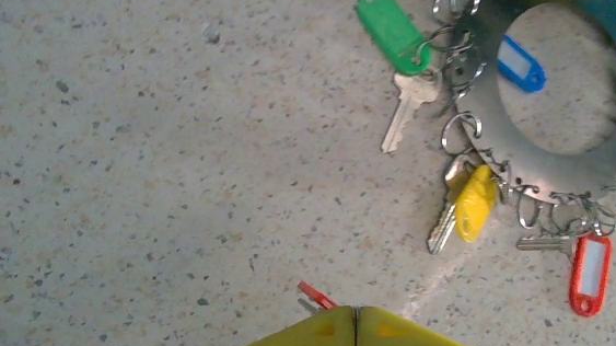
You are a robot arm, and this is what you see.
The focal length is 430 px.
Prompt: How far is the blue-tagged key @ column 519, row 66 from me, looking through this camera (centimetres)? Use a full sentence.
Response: Relative to the camera, the blue-tagged key @ column 519, row 66 sits at a depth of 23.4 centimetres.

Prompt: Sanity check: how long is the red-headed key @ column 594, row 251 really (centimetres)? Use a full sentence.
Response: Lengthwise, the red-headed key @ column 594, row 251 comes in at around 4.4 centimetres.

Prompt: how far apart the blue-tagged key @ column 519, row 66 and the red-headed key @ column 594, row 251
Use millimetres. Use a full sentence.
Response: The vector from the blue-tagged key @ column 519, row 66 to the red-headed key @ column 594, row 251 has a length of 111 millimetres.

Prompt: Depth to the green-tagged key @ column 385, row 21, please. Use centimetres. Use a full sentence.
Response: The camera is separated from the green-tagged key @ column 385, row 21 by 21.3 centimetres.

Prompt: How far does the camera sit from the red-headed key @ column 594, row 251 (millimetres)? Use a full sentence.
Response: Along the camera's viewing axis, the red-headed key @ column 594, row 251 is 236 millimetres out.

